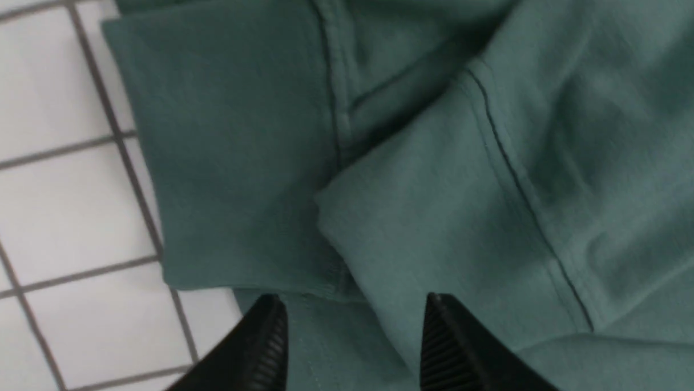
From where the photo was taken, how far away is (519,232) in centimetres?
16.2

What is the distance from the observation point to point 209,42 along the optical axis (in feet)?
0.475

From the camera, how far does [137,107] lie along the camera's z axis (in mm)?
145

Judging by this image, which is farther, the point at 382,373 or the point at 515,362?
the point at 382,373

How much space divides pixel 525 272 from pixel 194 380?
120 mm

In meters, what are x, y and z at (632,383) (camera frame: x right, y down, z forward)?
(0.100, 0.066, 0.181)

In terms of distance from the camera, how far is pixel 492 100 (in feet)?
0.503

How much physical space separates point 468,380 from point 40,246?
140 mm

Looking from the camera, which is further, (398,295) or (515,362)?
(398,295)

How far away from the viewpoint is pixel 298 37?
143mm

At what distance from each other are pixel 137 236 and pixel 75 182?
0.079 feet

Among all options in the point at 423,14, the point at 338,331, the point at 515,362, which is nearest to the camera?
the point at 515,362

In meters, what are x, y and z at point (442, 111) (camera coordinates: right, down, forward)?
(0.028, -0.024, 0.150)

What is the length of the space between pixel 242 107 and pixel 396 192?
0.170 ft

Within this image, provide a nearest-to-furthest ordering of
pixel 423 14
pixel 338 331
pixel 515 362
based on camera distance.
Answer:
pixel 515 362 < pixel 423 14 < pixel 338 331

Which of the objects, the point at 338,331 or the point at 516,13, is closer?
the point at 516,13

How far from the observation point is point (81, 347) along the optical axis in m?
0.170

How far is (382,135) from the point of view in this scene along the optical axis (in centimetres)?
15.1

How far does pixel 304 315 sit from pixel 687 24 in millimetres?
142

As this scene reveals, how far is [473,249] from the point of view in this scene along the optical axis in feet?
0.539

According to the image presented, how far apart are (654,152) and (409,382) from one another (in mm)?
107

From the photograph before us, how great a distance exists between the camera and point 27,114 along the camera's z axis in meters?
0.151

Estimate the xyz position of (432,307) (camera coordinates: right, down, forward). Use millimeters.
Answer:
(18, 23, 106)
